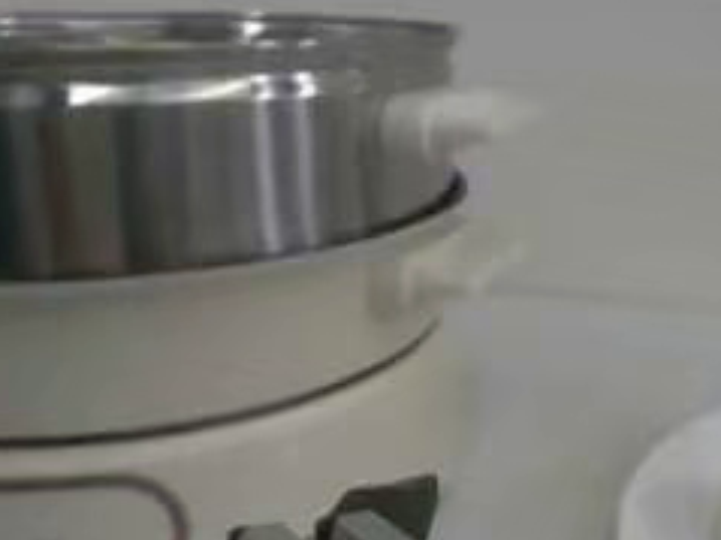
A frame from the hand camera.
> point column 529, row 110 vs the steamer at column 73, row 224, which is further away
point column 529, row 110
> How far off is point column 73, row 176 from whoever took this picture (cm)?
34.2 centimetres
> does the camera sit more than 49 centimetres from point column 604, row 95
yep
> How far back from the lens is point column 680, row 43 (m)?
0.673 metres
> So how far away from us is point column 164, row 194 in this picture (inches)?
13.7 inches
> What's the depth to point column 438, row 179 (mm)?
427 millimetres
